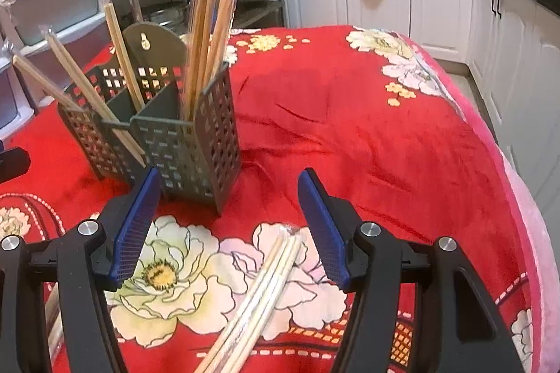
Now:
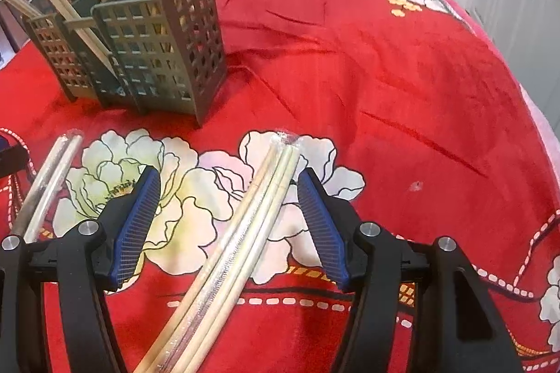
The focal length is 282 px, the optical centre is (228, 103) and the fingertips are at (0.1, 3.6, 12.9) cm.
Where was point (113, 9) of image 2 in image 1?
[150, 123]
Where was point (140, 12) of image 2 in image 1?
[174, 129]
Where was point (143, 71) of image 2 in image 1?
[173, 170]
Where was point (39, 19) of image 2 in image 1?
[75, 111]
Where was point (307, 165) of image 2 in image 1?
[307, 251]
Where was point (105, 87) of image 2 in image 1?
[135, 175]
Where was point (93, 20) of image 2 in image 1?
[130, 127]
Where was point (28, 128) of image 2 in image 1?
[58, 200]
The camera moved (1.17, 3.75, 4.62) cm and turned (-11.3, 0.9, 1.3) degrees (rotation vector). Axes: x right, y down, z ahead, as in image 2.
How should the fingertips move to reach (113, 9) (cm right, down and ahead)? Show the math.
Match in image 1: (150, 123)
Lens distortion: too large to triangulate
Depth ≈ 16.8 cm
Right of the camera ≈ -7.6 cm
Down from the camera ≈ -6.2 cm
Offset = (right, down, depth) − fingertips = (-7.6, -6.2, 16.8) − (0.1, 3.6, 12.9) = (-7.7, -9.8, 3.9) cm
Would the fingertips close on that exact spot? no
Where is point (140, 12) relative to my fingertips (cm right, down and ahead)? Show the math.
Match in image 1: (174, 129)
Lens distortion: too large to triangulate
Depth ≈ 16.4 cm
Right of the camera ≈ -5.6 cm
Down from the camera ≈ -5.7 cm
Offset = (right, down, depth) − fingertips = (-5.6, -5.7, 16.4) − (0.1, 3.6, 12.9) = (-5.7, -9.3, 3.5) cm
Would the fingertips close on that exact spot? no
